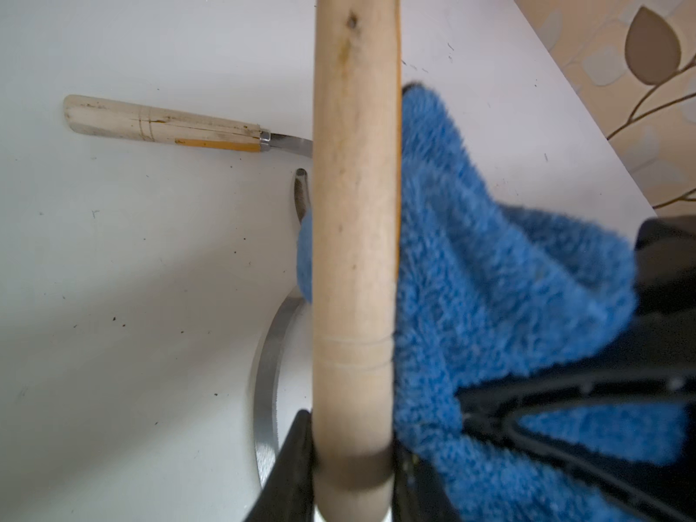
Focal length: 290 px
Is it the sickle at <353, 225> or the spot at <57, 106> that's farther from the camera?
The spot at <57, 106>.
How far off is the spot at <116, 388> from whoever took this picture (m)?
0.179 m.
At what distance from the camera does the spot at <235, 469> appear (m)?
0.184 m.
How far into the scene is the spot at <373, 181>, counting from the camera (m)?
0.064 m.
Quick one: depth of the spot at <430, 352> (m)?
0.072 m.
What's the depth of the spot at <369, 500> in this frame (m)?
0.076 m.
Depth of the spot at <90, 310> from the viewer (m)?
0.187 m.
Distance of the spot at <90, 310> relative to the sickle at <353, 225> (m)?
0.207 m.
